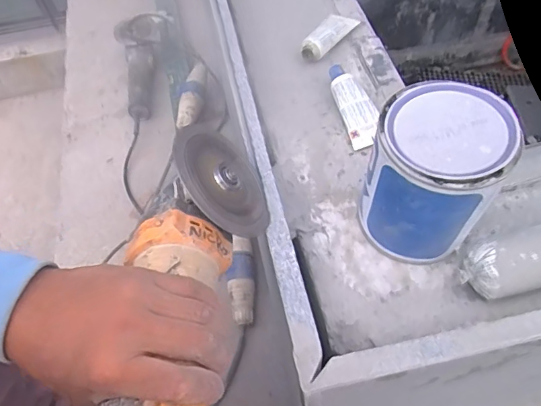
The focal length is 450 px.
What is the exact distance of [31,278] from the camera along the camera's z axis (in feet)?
0.914

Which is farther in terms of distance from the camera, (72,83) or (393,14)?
(393,14)

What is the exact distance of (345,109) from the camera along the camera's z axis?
1.641 ft

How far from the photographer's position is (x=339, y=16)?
2.012ft

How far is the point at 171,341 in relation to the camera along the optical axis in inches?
10.19

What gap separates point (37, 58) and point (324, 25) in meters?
1.769

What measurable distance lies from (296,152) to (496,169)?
22.8 centimetres

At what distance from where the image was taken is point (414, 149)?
0.320m

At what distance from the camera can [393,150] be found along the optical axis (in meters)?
0.324

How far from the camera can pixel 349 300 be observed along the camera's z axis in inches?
15.47

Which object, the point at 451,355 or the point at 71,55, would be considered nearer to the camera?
the point at 451,355

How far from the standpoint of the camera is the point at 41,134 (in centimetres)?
180.0

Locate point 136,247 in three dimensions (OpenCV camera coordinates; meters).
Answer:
(-0.099, 0.033, 0.335)

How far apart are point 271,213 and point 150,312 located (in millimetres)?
166

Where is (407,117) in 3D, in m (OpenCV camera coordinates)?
(0.103, -0.064, 0.340)

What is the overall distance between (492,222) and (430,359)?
0.566 ft

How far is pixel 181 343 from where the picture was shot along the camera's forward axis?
0.261 metres

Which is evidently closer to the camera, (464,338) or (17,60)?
(464,338)

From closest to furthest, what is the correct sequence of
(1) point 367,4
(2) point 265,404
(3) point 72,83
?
(2) point 265,404 < (3) point 72,83 < (1) point 367,4

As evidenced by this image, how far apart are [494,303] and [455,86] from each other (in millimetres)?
186

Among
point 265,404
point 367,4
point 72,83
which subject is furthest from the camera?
point 367,4

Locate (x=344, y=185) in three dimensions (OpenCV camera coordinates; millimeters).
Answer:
(75, -17, 460)

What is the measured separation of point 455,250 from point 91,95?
1059mm
